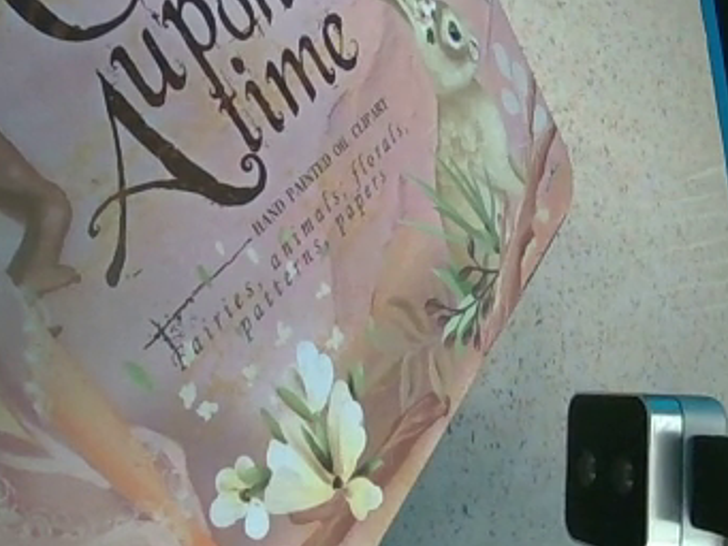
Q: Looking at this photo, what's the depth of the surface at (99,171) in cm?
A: 11.4
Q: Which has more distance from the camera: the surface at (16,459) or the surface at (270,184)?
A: surface at (270,184)
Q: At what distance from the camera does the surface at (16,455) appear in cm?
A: 9.9
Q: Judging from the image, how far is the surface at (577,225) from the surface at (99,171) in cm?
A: 33.9
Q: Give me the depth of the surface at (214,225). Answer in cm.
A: 12.8
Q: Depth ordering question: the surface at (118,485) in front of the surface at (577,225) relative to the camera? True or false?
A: True
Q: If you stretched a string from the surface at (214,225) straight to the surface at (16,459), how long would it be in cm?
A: 4.6
